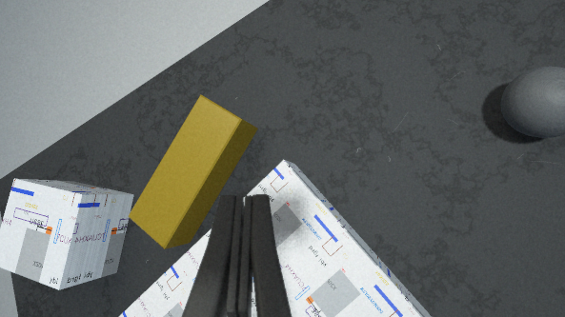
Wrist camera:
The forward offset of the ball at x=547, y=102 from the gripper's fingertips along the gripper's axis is 7.1 centimetres.
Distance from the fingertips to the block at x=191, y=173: 13.2 centimetres.
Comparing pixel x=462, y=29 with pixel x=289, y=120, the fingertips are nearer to pixel x=289, y=120.
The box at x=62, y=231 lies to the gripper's left.
